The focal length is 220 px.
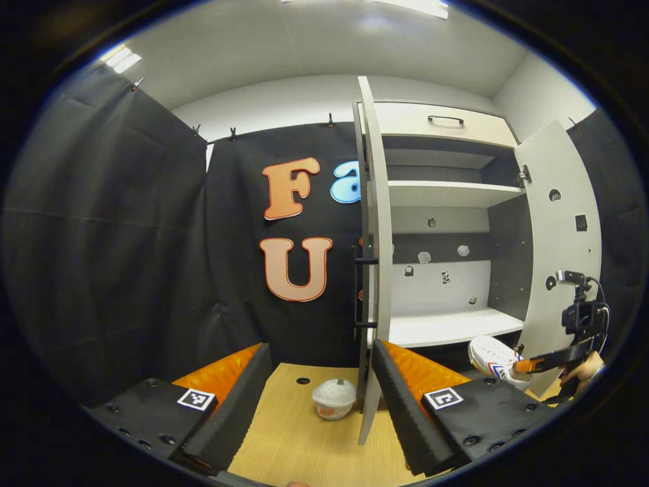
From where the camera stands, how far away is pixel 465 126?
488 mm

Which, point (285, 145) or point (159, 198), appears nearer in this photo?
point (159, 198)

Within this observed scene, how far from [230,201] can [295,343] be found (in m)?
0.86

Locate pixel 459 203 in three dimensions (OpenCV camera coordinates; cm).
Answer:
(49.6, -17.0, 67.3)

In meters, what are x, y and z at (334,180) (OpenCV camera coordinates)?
(0.044, -0.317, 0.928)

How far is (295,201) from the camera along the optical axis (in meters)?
0.95

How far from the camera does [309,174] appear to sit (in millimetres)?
946

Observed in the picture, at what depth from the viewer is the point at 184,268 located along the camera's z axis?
32.61 inches

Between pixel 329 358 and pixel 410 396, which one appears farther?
pixel 329 358

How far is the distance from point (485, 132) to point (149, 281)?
52.80 inches

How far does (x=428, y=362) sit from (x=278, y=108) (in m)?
1.65

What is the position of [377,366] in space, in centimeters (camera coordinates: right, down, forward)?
(3.7, 9.5, 12.2)

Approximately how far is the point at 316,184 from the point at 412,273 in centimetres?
59.2

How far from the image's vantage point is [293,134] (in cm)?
98.0

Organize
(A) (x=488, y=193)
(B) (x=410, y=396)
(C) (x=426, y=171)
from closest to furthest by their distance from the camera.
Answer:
(B) (x=410, y=396) < (A) (x=488, y=193) < (C) (x=426, y=171)

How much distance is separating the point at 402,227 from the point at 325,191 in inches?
15.13

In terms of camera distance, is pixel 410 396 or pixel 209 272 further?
pixel 209 272

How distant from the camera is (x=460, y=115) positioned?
490 mm

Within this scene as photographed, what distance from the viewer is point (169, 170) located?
74.7cm

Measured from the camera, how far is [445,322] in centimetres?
58.6

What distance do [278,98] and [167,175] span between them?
107.8 cm

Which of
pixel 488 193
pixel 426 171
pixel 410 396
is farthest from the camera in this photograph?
pixel 426 171

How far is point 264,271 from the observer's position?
38.10 inches
